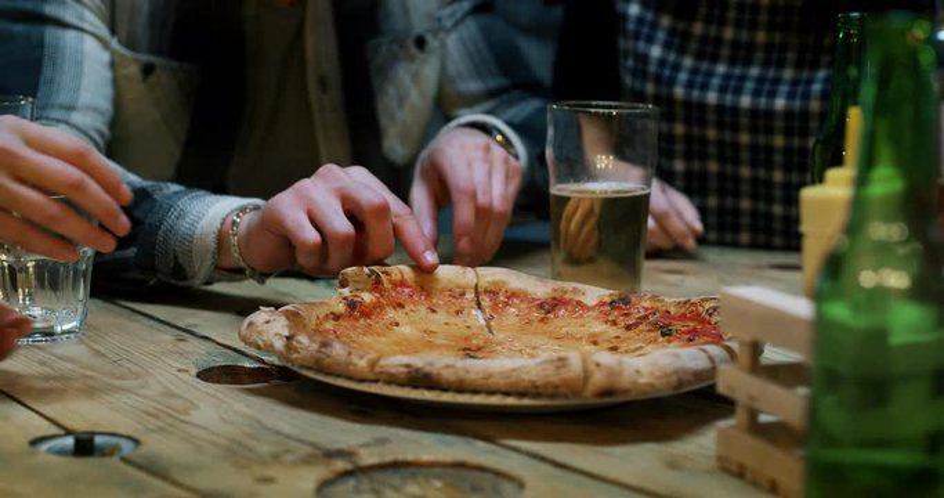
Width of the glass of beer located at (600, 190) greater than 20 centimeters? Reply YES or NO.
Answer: NO
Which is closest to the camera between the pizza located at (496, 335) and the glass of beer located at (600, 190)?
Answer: The pizza
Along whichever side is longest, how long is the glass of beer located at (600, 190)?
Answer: 13 centimeters
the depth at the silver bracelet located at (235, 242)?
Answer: 152 centimeters
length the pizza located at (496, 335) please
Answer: 30 centimeters
